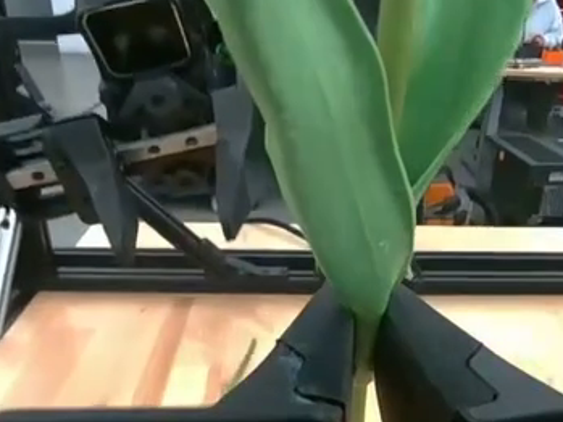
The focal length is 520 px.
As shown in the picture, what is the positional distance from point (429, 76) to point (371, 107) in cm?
1.7

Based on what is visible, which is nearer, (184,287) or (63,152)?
(63,152)

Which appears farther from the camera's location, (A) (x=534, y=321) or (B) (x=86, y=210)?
(A) (x=534, y=321)

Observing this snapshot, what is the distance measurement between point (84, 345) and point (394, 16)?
1.736ft

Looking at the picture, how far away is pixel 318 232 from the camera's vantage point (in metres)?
0.087

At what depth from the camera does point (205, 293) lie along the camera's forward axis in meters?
0.625

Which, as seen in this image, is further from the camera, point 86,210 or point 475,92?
point 86,210

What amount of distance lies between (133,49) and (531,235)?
662 mm

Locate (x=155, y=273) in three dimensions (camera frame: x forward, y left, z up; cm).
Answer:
(63.8, 15.0, -7.5)

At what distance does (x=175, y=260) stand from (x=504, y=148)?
195.9 centimetres

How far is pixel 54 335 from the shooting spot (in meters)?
0.557

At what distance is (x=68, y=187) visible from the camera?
26.7cm

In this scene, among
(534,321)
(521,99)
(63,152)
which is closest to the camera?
(63,152)

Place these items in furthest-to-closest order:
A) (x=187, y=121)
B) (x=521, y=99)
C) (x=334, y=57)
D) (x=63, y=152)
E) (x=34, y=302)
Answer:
(x=521, y=99) → (x=34, y=302) → (x=187, y=121) → (x=63, y=152) → (x=334, y=57)

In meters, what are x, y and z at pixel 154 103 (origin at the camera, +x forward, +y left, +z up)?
(0.276, 0.066, 0.056)

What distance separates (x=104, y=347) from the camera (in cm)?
54.0

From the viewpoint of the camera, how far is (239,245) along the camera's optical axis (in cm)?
72.2

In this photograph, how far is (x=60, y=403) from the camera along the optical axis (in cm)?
47.1

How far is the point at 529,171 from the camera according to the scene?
79.67 inches

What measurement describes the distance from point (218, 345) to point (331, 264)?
47.3 cm

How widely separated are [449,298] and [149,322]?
1.127 feet

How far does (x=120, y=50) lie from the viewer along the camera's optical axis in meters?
0.263

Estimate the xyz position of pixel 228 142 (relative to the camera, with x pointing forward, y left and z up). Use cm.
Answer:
(24.7, 2.5, 3.2)
